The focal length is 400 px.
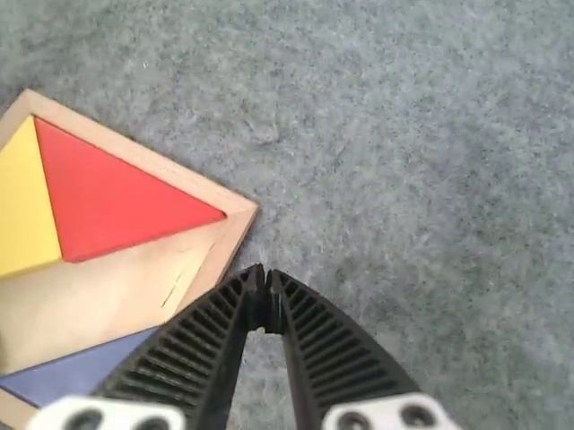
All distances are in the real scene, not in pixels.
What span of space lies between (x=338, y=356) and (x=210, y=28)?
0.609 ft

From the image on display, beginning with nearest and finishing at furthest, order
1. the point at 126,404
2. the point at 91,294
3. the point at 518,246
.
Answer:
1. the point at 126,404
2. the point at 91,294
3. the point at 518,246

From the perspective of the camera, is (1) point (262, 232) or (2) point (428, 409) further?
(1) point (262, 232)

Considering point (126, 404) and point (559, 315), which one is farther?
point (559, 315)

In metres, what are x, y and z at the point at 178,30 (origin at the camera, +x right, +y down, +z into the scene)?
(-0.061, -0.096, 0.210)

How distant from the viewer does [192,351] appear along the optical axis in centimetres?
9.0

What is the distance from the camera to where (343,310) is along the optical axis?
0.181 metres

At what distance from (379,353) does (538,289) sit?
138mm

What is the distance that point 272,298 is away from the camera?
0.119 meters

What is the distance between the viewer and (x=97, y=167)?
0.180 meters

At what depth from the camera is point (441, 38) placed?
0.730 ft

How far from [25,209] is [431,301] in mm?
183

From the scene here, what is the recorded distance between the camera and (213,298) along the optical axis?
11.2 centimetres

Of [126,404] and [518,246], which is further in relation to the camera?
[518,246]

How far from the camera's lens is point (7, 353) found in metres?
0.162

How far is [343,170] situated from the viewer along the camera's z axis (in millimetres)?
199

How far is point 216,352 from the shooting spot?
0.092m

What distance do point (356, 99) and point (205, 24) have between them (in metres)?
0.088

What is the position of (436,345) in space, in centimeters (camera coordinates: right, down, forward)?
(6.3, 5.8, 18.1)

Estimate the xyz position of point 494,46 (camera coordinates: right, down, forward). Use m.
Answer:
(0.110, -0.094, 0.224)

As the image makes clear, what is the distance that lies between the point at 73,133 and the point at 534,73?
237mm

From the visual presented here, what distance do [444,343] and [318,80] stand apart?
0.142 meters

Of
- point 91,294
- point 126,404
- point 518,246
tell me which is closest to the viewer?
point 126,404
